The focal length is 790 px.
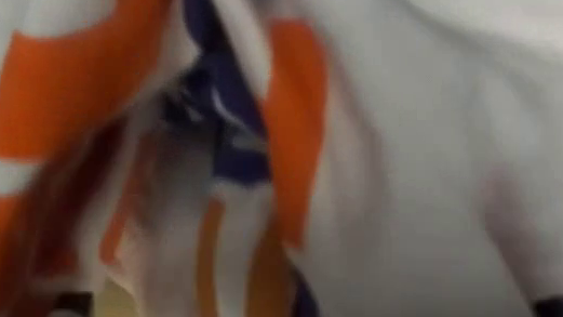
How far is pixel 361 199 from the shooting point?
0.145 m

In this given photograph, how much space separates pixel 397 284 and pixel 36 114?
0.233ft

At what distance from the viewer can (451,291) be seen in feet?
0.476

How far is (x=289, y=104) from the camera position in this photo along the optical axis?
146 mm

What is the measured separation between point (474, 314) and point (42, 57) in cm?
8.8

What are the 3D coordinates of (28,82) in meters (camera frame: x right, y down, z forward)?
(-0.044, -0.013, 0.135)

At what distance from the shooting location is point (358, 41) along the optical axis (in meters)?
0.144

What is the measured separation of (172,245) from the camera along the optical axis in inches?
6.83

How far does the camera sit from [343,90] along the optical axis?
0.476ft

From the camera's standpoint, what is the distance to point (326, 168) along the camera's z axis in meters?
0.146

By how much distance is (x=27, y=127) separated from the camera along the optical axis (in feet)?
0.449

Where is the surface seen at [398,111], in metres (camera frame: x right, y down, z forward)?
(0.020, -0.008, 0.145)

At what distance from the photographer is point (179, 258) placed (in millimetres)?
173

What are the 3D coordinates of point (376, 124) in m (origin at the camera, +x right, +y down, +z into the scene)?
(0.016, -0.006, 0.144)
